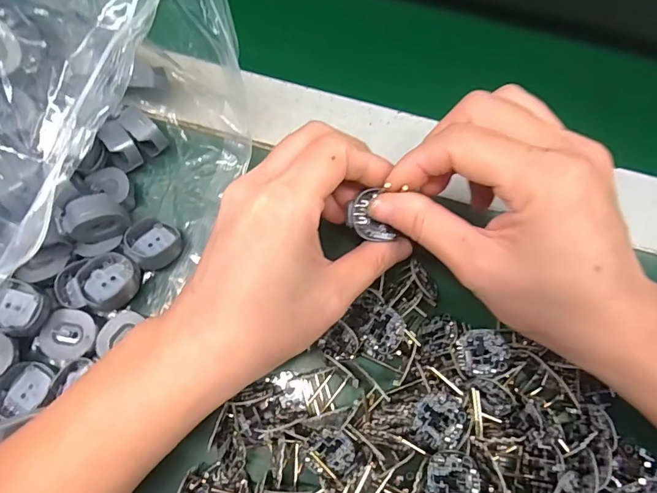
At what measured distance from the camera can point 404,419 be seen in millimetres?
198

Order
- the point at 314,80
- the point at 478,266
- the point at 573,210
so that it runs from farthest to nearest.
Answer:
the point at 314,80
the point at 478,266
the point at 573,210

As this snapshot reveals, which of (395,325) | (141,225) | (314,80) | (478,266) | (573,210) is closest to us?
(573,210)

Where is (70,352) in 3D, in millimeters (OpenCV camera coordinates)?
(-130, 54, 217)

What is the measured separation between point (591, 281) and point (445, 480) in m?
0.108

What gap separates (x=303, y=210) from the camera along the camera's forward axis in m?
0.161

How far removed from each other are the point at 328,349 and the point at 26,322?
0.150 metres

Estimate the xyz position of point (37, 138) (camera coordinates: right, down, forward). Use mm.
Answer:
(-110, -41, 162)

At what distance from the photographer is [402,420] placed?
198 millimetres

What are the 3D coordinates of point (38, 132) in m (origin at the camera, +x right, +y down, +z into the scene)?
(-0.109, -0.043, 0.162)

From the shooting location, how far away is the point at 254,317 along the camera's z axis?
164 mm

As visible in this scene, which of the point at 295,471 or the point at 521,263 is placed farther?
the point at 295,471

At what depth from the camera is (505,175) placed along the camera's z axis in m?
0.151

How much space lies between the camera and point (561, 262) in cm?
15.1

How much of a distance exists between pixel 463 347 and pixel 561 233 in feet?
0.279

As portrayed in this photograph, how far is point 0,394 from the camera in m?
0.214

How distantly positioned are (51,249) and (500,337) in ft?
0.768

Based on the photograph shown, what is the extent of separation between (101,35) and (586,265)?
201mm

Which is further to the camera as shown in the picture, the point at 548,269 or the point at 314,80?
the point at 314,80

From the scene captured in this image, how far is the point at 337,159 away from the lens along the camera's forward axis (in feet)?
0.562

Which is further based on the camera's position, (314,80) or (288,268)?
(314,80)

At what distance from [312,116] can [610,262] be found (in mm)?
181

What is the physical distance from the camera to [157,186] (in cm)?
25.8
